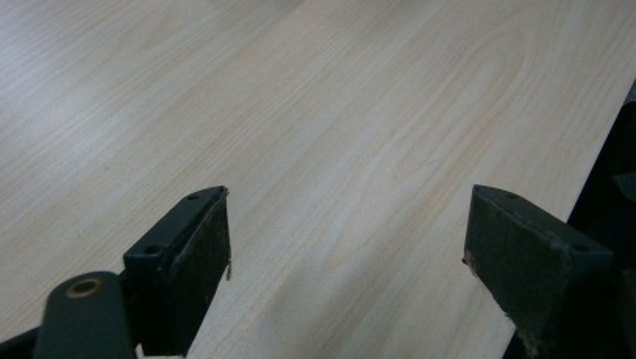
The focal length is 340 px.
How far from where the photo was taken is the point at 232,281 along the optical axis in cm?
13.6

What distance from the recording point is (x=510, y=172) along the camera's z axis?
0.150m

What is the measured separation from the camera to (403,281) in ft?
0.427

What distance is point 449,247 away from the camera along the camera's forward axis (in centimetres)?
13.5

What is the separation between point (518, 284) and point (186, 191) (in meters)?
0.136

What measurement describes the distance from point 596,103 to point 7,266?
0.282m

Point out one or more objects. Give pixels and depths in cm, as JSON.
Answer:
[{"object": "table", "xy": [303, 111], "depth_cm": 17.7}]

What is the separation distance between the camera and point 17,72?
0.692 feet

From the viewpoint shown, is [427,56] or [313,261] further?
[427,56]

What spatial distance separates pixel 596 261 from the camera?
0.062 m

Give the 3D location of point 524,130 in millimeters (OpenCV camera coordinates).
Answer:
(99, -24, 161)

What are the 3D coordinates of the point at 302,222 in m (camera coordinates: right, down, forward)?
(-0.007, 0.018, 0.146)

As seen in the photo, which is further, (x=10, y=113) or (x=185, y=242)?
(x=10, y=113)

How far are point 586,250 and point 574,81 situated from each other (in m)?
0.152

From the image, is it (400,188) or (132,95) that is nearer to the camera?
(400,188)

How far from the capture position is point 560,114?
0.164 m

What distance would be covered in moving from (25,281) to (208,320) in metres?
0.083

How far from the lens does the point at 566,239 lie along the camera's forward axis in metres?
0.067
